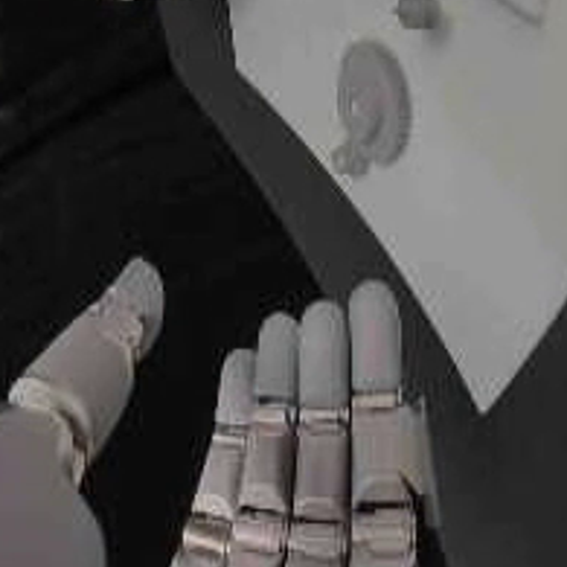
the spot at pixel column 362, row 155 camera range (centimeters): 28
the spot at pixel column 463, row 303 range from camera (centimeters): 24
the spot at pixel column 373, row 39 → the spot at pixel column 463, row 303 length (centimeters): 13
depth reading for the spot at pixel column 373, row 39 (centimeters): 25
